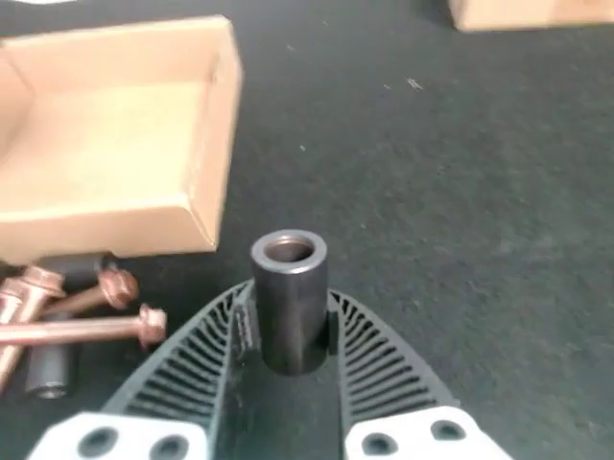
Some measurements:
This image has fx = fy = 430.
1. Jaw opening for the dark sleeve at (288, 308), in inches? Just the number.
0.8
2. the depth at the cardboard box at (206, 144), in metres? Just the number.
0.226
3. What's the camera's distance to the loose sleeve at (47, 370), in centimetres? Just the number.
18.3
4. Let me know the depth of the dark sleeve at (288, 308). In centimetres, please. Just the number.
11.8
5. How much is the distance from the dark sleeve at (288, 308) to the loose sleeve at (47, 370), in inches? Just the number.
5.1
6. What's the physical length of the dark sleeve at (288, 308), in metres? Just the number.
0.045
